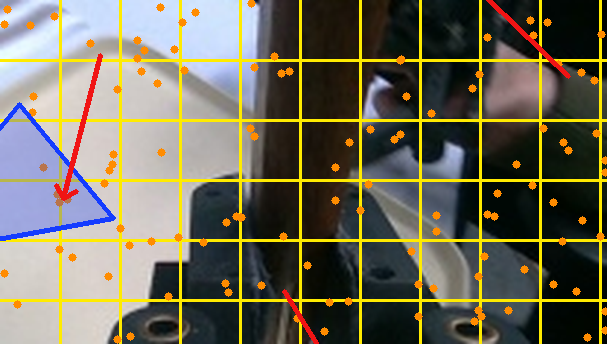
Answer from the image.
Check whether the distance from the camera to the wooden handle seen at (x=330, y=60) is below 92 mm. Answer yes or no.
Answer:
yes
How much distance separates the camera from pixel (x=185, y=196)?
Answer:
328 mm
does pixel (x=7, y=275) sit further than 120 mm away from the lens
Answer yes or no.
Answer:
yes
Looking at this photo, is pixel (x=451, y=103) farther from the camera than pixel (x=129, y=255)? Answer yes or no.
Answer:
yes
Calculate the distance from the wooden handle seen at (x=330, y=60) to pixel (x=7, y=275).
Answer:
210 mm
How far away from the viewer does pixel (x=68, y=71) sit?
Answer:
349 mm
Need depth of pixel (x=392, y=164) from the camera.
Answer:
479 mm
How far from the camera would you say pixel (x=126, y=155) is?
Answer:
327 mm
